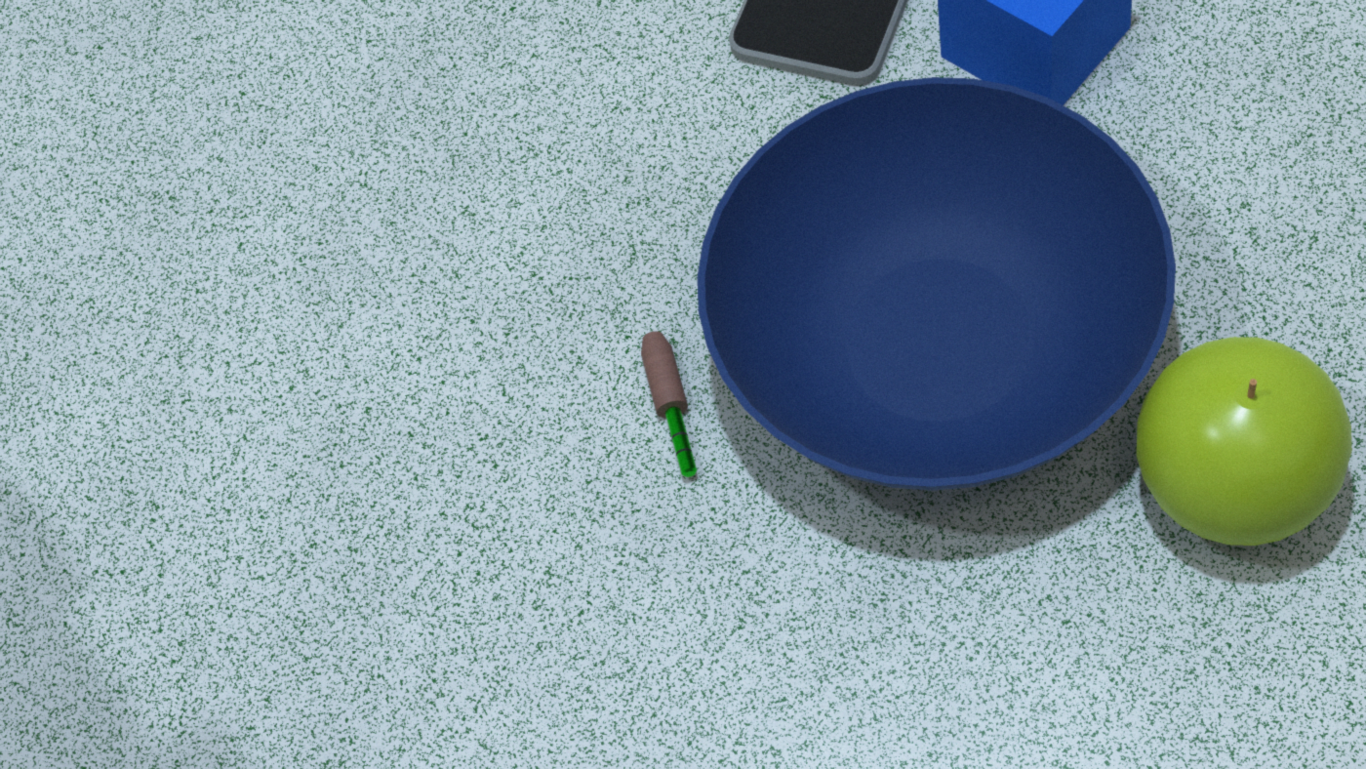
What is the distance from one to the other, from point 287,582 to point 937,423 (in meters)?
0.264

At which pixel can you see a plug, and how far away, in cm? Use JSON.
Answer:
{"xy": [667, 394], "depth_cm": 87.8}

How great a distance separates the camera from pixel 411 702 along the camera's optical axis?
0.845 metres

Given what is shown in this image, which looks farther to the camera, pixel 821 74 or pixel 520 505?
pixel 821 74

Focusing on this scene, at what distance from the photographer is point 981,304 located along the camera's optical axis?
0.888 meters

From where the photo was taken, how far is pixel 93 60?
1.018 m

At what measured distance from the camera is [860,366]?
882 mm

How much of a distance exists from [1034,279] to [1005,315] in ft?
0.064

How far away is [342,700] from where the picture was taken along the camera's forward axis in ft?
2.787

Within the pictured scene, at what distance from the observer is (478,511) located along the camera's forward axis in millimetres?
880

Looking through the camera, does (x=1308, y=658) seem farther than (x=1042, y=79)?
No

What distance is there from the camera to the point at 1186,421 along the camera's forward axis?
0.785 m

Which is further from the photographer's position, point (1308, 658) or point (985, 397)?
point (985, 397)

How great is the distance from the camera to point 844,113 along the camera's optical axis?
2.901 feet

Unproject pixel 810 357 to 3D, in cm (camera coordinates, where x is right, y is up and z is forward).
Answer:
(5.1, 1.1, 88.3)

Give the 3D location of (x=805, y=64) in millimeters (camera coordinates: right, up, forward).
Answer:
(53, 137, 952)

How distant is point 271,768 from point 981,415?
0.304m

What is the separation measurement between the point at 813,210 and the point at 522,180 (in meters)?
0.135
